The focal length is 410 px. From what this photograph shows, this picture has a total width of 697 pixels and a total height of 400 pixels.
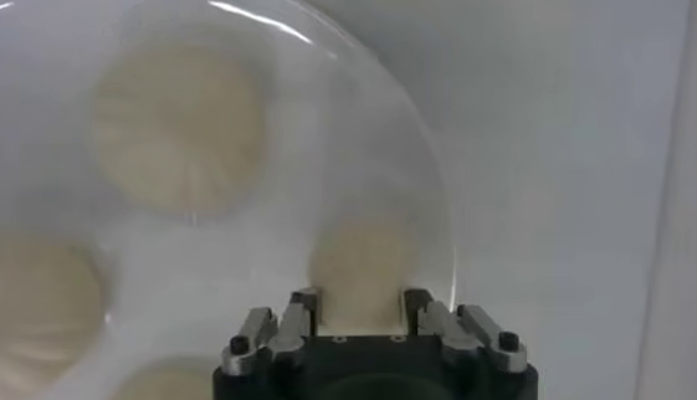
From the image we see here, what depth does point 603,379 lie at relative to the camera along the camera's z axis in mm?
310

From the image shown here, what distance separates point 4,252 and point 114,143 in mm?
75

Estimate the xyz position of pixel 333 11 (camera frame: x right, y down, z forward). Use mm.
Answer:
(-8, -103, 225)

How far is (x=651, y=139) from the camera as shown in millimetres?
299

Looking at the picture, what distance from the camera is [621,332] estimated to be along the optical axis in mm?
309

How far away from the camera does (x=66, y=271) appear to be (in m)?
0.199

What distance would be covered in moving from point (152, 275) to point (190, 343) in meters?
0.048

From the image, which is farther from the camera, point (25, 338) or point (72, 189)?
point (72, 189)

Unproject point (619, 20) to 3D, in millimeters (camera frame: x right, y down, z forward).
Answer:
(184, -122, 280)

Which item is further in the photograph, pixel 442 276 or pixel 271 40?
pixel 442 276

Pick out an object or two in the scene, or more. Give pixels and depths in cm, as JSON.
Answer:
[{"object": "plate", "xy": [313, 129], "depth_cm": 23.1}]

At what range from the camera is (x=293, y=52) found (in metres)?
0.217

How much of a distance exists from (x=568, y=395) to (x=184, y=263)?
0.288 meters

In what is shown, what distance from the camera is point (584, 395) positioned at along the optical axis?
30.7cm

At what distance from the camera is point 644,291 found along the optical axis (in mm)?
312

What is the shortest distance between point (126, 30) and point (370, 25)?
5.19 inches

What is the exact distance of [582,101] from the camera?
27.8 cm

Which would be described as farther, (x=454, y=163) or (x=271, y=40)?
(x=454, y=163)
